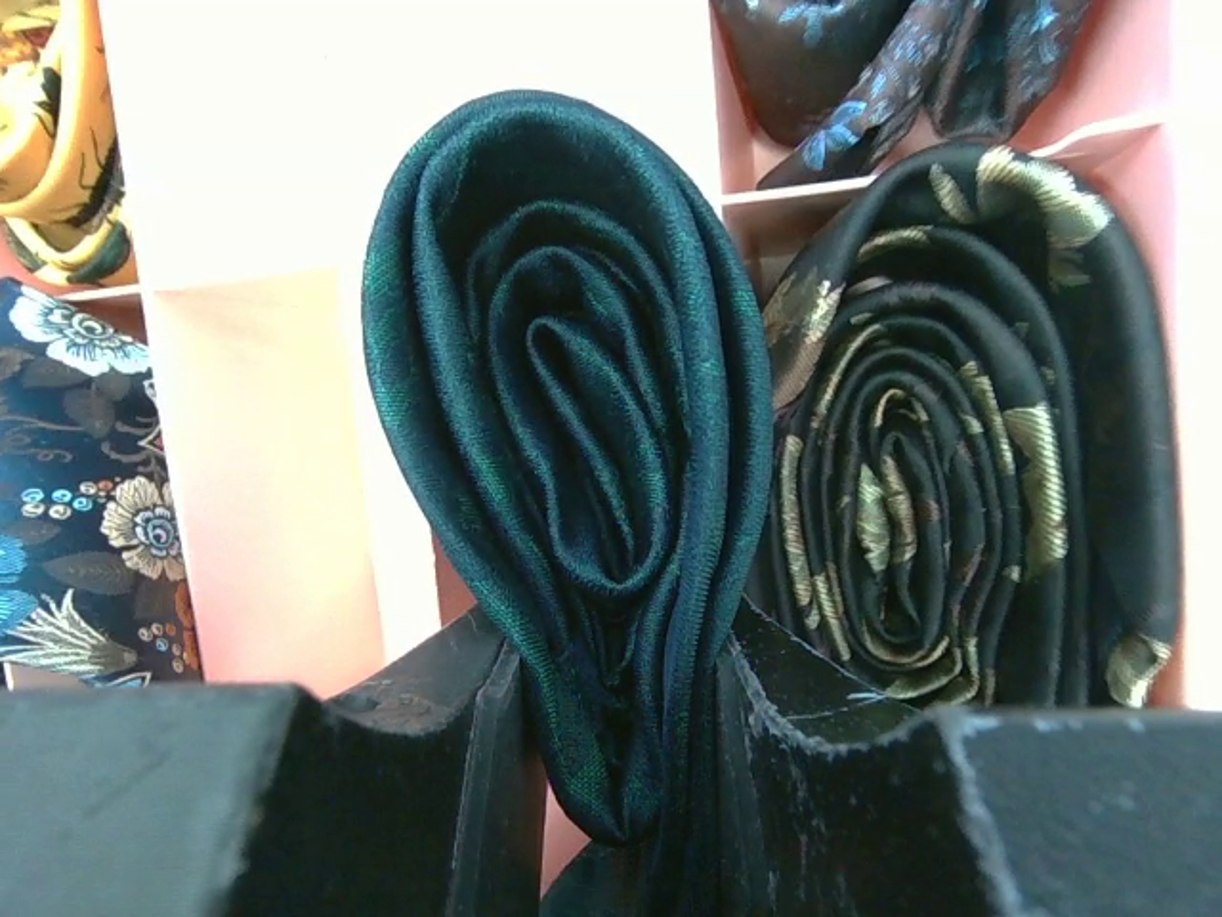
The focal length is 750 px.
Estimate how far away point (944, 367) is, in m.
0.133
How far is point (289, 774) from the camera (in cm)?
3.8
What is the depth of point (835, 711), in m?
0.070
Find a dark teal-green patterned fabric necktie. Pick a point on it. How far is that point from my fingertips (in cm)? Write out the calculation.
Where the fingertips would meet: at (619, 561), depth ~ 14.9 cm
Dark teal-green patterned fabric necktie: at (566, 352), depth ~ 10.2 cm
Ahead = object depth - fingertip depth = 10.2 - 14.9 = -4.7 cm
Right of the fingertips ~ -0.7 cm
Down from the fingertips ~ -3.4 cm
Total distance = sqrt(ahead**2 + right**2 + down**2) = sqrt((-4.7)**2 + (-0.7)**2 + (-3.4)**2) = 5.8 cm
